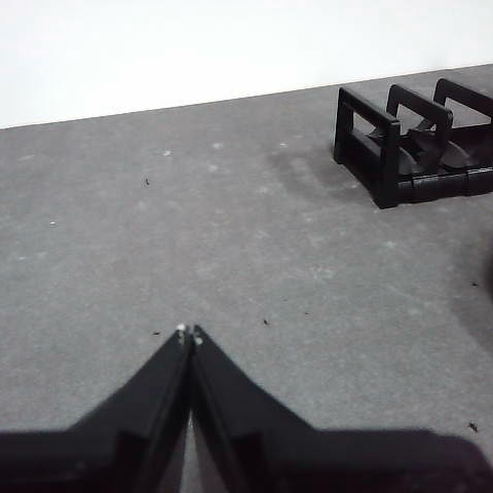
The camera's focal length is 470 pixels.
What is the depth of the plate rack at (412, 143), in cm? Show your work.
True size ≈ 10.0 cm
Opposite edges: (418, 94), (428, 200)
Size in pixels = √((428 - 418)² + (200 - 94)²) = 106 px
Distance = focal length × true size / size in pixels = 470 × 10.0 / 106 = 44.3 cm
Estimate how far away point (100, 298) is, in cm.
35.4
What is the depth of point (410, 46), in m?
0.771
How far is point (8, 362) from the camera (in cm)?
30.7
